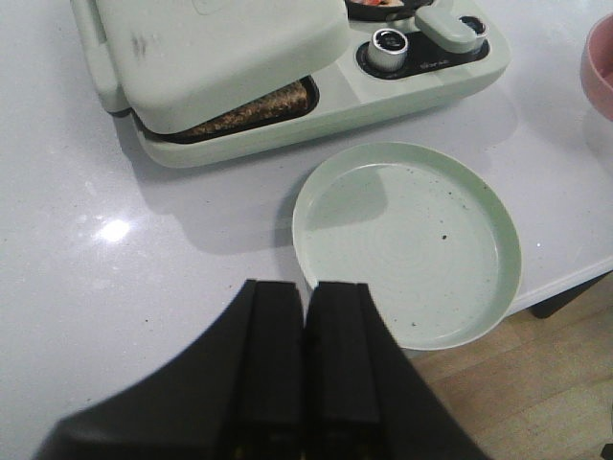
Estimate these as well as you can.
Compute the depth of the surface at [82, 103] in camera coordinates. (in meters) 0.429 m
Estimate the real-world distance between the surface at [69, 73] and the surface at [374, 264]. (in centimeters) 33.4 cm
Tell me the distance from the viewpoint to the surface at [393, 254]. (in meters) 0.377 m
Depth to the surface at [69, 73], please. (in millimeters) 445 mm
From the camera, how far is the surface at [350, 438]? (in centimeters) 7.0 cm
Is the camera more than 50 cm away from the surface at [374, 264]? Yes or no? No
